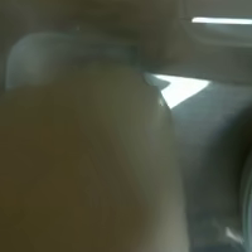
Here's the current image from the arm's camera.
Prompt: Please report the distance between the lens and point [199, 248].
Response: around 231 millimetres

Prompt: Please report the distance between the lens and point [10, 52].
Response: around 221 millimetres

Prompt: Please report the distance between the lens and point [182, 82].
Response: around 224 millimetres

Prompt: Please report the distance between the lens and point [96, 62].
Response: around 222 millimetres

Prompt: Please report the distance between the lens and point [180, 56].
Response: around 219 millimetres

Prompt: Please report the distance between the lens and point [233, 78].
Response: around 222 millimetres

